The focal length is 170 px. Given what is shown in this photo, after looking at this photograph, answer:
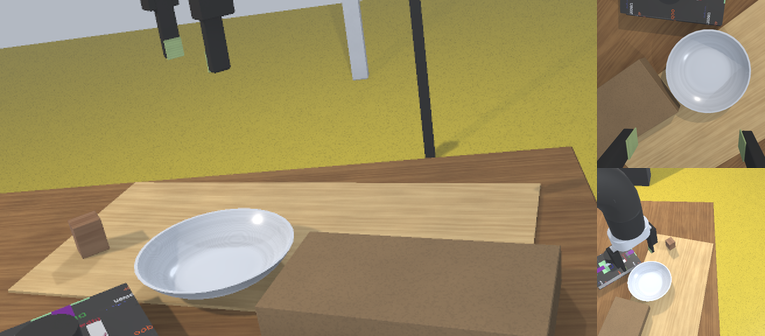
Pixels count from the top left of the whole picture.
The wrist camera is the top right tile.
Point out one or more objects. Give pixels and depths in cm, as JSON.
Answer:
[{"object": "bowl", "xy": [708, 71], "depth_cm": 31.5}, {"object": "box", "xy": [617, 109], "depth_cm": 32.8}]

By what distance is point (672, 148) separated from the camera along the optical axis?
374mm

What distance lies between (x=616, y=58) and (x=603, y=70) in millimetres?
36

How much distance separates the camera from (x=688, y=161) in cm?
37.8

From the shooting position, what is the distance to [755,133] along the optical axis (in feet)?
1.115

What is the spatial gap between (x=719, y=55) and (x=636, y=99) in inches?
6.79

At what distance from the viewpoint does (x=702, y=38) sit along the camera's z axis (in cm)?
29.0

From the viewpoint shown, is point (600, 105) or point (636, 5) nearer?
point (636, 5)

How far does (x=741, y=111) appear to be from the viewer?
33.1cm

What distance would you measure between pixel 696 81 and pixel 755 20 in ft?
0.501

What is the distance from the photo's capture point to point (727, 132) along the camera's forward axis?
0.348m

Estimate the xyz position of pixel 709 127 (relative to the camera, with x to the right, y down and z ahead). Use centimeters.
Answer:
(6.1, 9.2, 35.0)

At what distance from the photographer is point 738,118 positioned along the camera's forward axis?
1.103ft

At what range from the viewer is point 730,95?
309 millimetres

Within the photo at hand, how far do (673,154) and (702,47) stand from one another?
242mm

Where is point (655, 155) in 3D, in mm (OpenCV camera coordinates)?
(-56, 159, 384)
